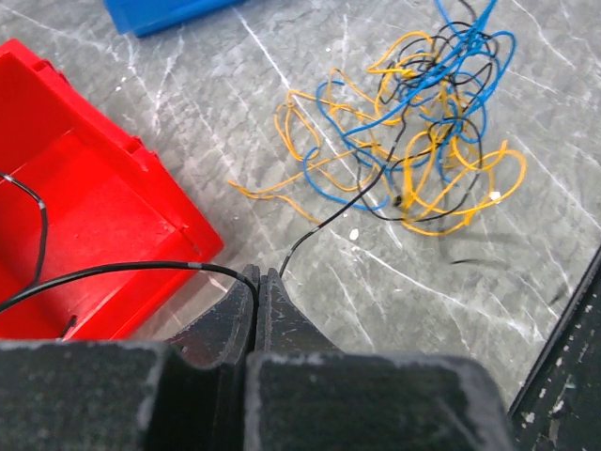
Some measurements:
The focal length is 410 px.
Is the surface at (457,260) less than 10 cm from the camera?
nope
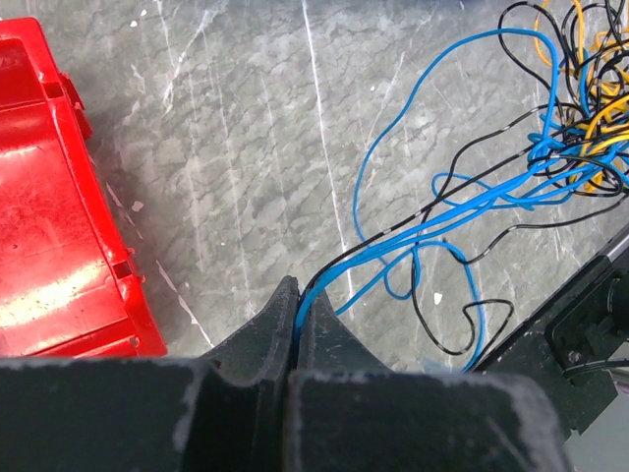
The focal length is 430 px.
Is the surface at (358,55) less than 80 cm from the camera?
yep
